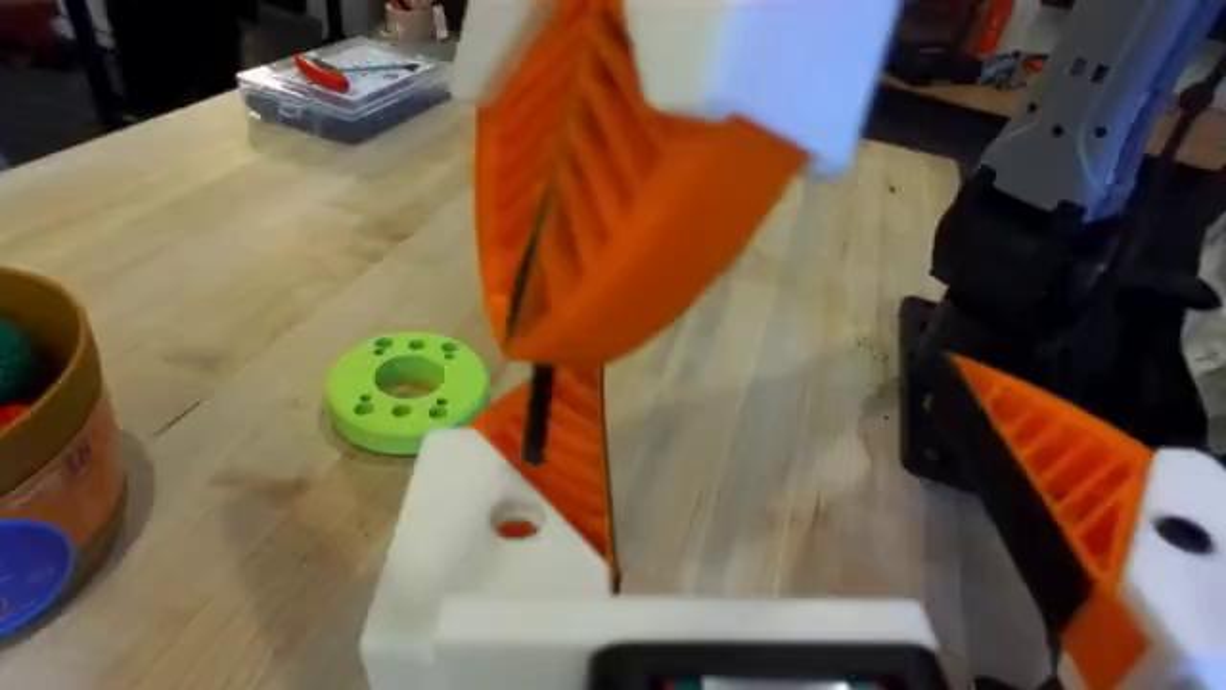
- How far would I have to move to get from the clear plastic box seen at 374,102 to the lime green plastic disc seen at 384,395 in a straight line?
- Roughly 42 centimeters in a straight line.
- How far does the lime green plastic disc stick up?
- I'd say 2 centimeters.
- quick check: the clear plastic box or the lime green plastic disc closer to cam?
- The lime green plastic disc, I think.
